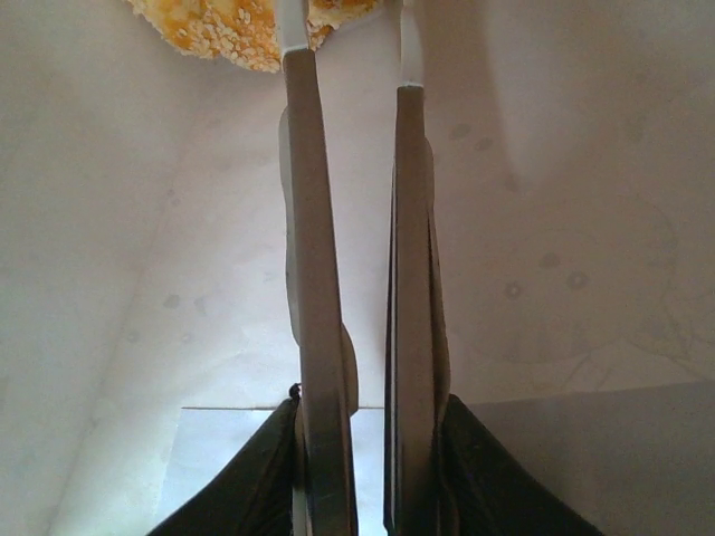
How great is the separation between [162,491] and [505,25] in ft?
1.072

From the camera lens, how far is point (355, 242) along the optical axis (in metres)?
0.232

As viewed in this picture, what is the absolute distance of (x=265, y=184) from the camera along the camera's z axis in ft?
0.800

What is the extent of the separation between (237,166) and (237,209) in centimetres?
2.4

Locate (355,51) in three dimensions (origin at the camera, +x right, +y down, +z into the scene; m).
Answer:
(-0.002, -0.115, 0.226)

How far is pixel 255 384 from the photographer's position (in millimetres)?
249

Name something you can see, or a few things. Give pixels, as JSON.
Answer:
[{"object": "fake bread", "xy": [222, 27]}]

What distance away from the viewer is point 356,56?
226 mm

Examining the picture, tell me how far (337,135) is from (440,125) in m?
0.055

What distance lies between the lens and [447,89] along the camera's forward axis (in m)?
0.211

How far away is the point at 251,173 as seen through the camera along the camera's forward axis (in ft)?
0.805

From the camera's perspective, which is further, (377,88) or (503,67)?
(377,88)

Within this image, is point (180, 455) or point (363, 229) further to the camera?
point (180, 455)

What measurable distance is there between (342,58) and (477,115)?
0.079 metres

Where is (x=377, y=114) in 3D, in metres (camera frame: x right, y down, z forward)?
(0.009, -0.081, 0.224)

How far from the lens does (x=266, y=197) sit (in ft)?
0.800

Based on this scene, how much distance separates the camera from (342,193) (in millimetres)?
233

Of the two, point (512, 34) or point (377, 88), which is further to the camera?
point (377, 88)
